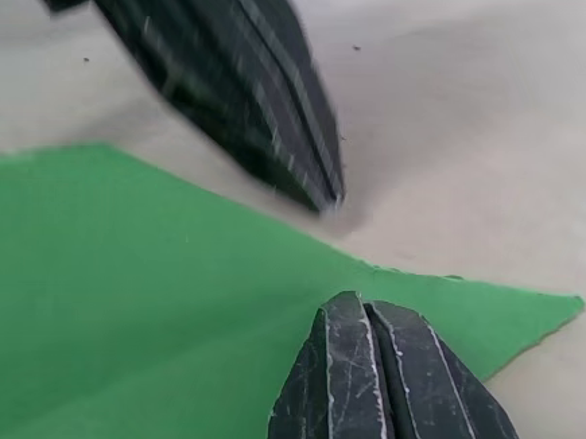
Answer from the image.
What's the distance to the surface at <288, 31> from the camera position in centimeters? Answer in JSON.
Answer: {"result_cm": 11.2}
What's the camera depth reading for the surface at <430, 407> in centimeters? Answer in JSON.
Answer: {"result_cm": 6.3}
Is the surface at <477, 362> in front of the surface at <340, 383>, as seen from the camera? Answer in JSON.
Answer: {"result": false}
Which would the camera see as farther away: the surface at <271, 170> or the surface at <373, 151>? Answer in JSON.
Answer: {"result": "surface at <373, 151>"}
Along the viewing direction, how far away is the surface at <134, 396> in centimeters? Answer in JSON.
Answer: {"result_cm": 9.4}
